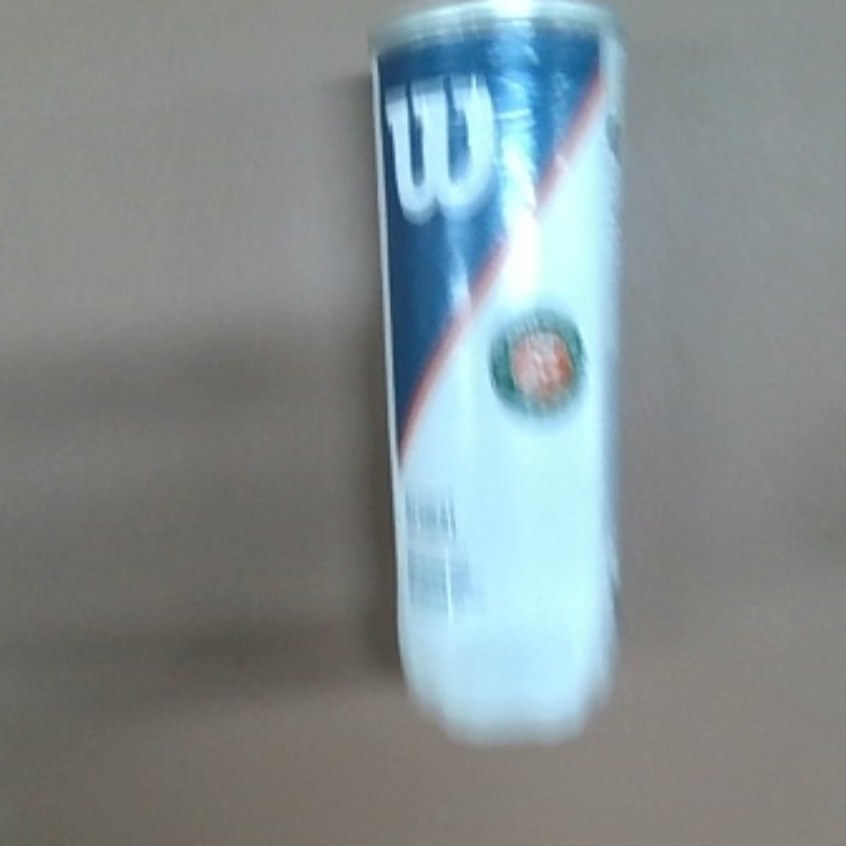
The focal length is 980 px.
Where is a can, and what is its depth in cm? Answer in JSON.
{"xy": [499, 84], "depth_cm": 24.7}
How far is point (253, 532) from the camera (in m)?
0.348
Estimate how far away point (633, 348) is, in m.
0.336
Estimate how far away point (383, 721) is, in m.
0.368
